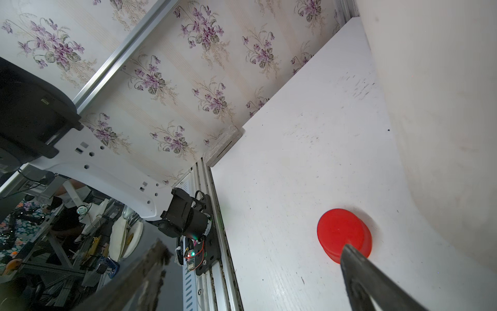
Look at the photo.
the red lid lateral side relative to the gripper = right
fingertip approach distance the red lid (centimetres) = 11.8
